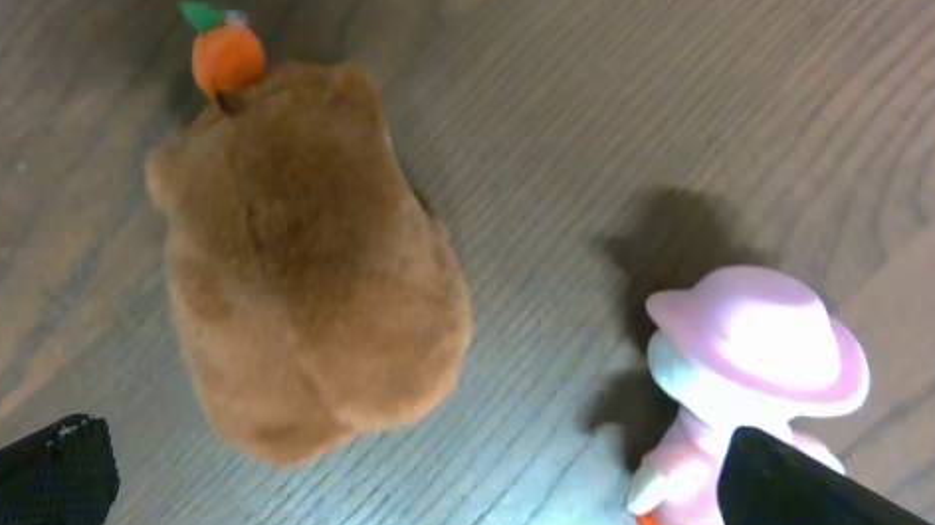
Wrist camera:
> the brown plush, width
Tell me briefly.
I'd estimate 69 mm.
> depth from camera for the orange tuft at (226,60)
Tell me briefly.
I'd estimate 181 mm.
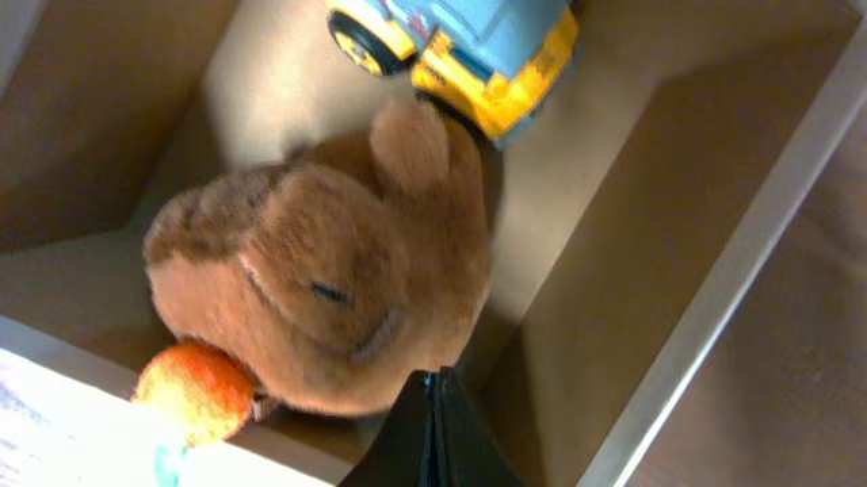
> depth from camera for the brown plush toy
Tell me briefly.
I'd estimate 106 mm.
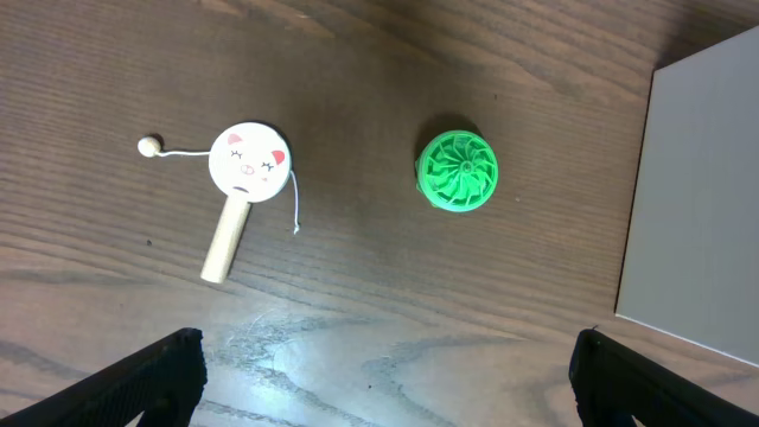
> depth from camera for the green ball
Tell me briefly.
I'd estimate 240 mm.
